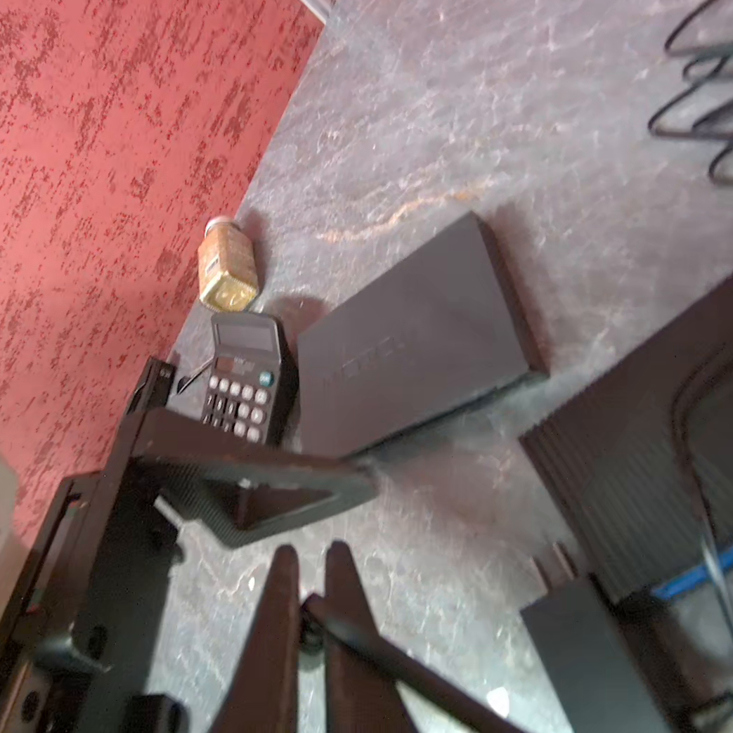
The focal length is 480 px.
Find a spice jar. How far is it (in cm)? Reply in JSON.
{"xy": [230, 266], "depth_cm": 48.5}
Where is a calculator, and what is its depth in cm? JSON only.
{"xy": [240, 381], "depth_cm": 41.9}
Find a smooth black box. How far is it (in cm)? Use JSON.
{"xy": [412, 343], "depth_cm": 28.4}
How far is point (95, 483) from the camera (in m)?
0.16
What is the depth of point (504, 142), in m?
0.32
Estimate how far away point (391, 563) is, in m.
0.27
